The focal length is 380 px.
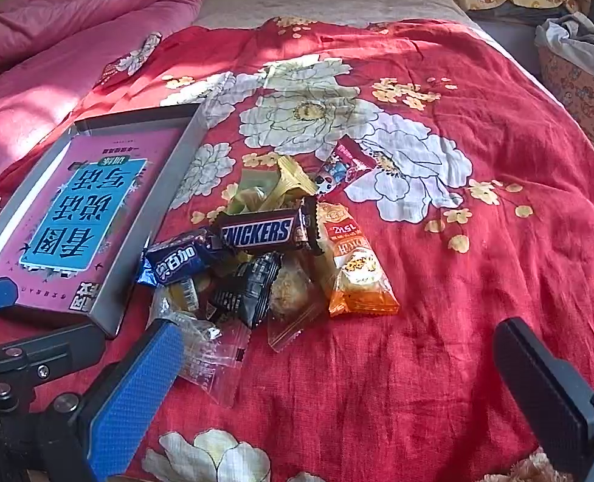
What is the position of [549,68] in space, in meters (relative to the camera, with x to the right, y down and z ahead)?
(0.980, -0.671, 1.098)

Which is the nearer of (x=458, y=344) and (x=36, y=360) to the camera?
(x=36, y=360)

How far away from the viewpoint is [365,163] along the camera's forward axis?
0.993 ft

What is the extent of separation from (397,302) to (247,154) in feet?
0.773

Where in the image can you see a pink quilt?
[11,56]

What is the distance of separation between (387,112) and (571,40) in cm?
123.0

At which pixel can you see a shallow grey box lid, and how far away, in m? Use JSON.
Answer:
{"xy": [119, 277], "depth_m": 0.279}

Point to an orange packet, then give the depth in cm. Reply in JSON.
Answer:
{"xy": [357, 268], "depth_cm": 23.8}

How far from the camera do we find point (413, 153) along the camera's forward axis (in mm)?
337

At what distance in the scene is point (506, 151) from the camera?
330 millimetres

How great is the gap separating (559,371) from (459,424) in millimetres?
153

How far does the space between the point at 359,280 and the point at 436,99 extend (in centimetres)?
30.5

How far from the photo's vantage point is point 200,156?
412 mm

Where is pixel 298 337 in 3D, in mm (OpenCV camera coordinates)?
(0, 65, 245)

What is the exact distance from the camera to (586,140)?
30.8 cm

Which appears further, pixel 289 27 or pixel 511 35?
pixel 511 35

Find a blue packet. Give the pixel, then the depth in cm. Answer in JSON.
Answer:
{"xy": [181, 259], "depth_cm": 26.2}

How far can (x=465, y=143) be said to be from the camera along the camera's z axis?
33.9cm

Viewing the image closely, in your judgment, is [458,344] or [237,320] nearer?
[458,344]

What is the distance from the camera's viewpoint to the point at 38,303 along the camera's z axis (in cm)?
29.1

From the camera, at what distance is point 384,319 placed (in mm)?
238
